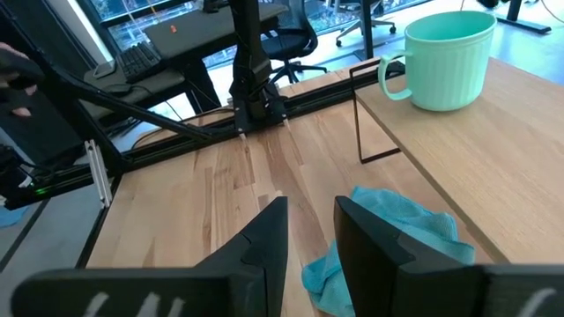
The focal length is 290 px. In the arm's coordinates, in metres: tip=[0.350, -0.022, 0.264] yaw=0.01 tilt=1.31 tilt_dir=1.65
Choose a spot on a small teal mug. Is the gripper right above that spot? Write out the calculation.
Small teal mug: at (437, 64)
Where the gripper would land: below the picture
Gap right in the picture ≈ 0.138 m
Gap up in the picture ≈ 0.227 m
Picture right, in the arm's axes = (cos(yaw), sin(yaw)) = (cos(0.01), sin(0.01)) = (1.000, 0.010)
Picture up, in the arm's axes = (-sin(yaw), cos(yaw)) = (-0.010, 1.000)
Move = gap right × picture right + gap up × picture up = 0.138 × (1.000, 0.010) + 0.227 × (-0.010, 1.000) = (0.136, 0.228) m
New position = tip + move = (0.350, -0.022) + (0.136, 0.228) = (0.486, 0.206) m
Distance to move = √(0.136² + 0.228²) = 0.265 m
Lined up (within 0.02 m)? 0.265 ≥ 0.02, so no
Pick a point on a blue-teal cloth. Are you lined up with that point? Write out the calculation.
Blue-teal cloth: at (429, 225)
Where the gripper would land: below the picture
Gap right in the picture ≈ 0.118 m
Gap up in the picture ≈ 0.171 m
Picture right, in the arm's axes = (cos(yaw), sin(yaw)) = (cos(0.01), sin(0.01)) = (1.000, 0.010)
Picture up, in the arm's axes = (-sin(yaw), cos(yaw)) = (-0.010, 1.000)
Move = gap right × picture right + gap up × picture up = 0.118 × (1.000, 0.010) + 0.171 × (-0.010, 1.000) = (0.116, 0.172) m
New position = tip + move = (0.350, -0.022) + (0.116, 0.172) = (0.466, 0.150) m
Distance to move = √(0.116² + 0.172²) = 0.207 m
Lined up (within 0.02 m)? 0.207 ≥ 0.02, so no
